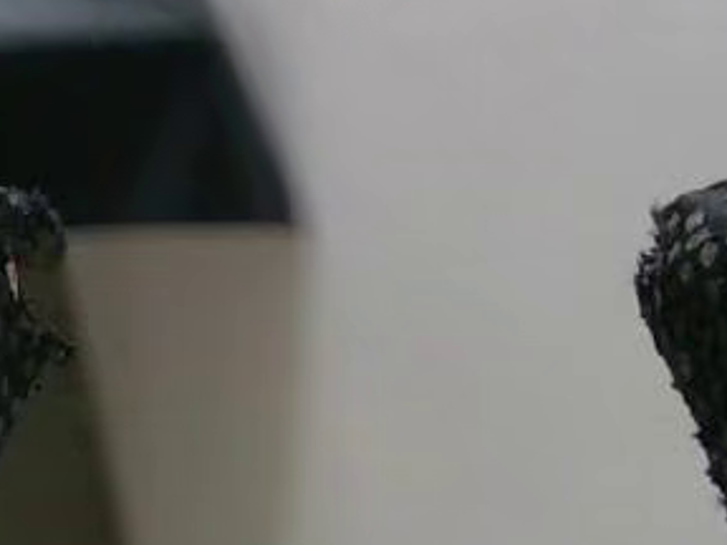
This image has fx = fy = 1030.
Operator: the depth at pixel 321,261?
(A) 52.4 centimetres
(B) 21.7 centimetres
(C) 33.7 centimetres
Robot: A
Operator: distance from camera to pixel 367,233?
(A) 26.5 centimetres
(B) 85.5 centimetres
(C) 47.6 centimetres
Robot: C
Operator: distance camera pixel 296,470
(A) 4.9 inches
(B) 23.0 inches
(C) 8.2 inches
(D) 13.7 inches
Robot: B
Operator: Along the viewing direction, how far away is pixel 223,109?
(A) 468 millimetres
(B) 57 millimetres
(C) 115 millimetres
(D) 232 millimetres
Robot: A
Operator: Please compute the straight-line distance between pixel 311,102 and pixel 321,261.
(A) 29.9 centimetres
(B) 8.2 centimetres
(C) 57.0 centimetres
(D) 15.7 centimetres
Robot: B
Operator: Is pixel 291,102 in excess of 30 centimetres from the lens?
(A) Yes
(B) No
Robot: A
